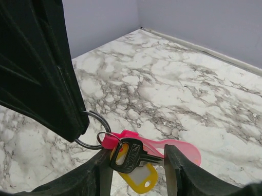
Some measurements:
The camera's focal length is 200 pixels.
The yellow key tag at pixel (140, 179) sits 0.023m from the gripper's fingertips.
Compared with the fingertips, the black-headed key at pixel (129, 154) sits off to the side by 0.006m left.
